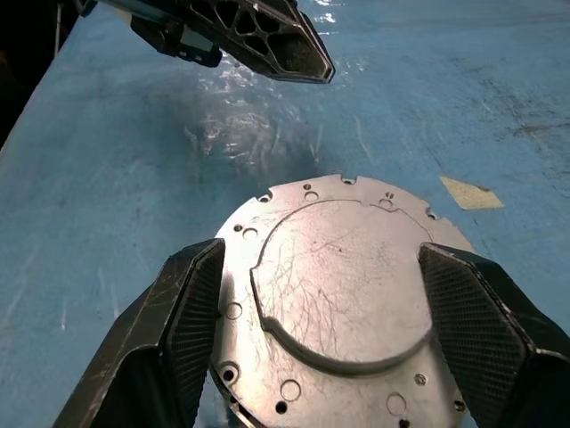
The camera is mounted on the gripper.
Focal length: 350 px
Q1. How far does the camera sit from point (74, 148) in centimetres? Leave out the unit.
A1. 23.5

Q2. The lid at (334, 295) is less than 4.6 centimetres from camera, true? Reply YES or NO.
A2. NO

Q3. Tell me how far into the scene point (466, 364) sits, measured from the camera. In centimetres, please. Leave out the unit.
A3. 7.9

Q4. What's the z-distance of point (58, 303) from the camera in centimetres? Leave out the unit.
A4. 16.0

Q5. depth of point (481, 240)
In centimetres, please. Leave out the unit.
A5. 17.2

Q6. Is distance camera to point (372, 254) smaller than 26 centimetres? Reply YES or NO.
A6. YES

